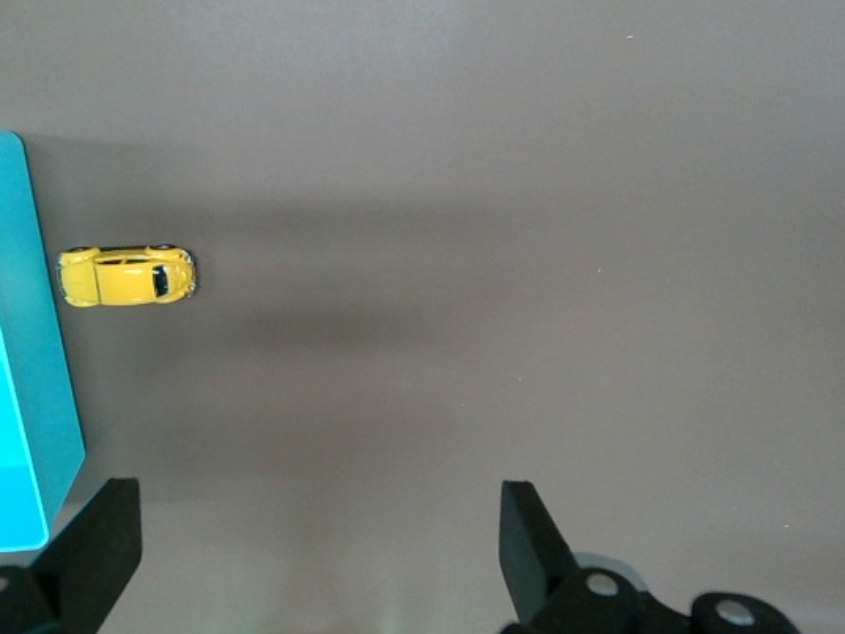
Which direction, left or right, would the yellow beetle car travel in this view if relocated to the gripper's other side?
A) left
B) right
B
Suppose the photo fades out column by column, beginning on the left. Is the bin at (30, 351) gone before the middle of the picture?
A) yes
B) no
A
With the camera turning leftward, would whatever is at the centre of the current view leave the shot earlier or later than the yellow beetle car?
A) later
B) earlier
B
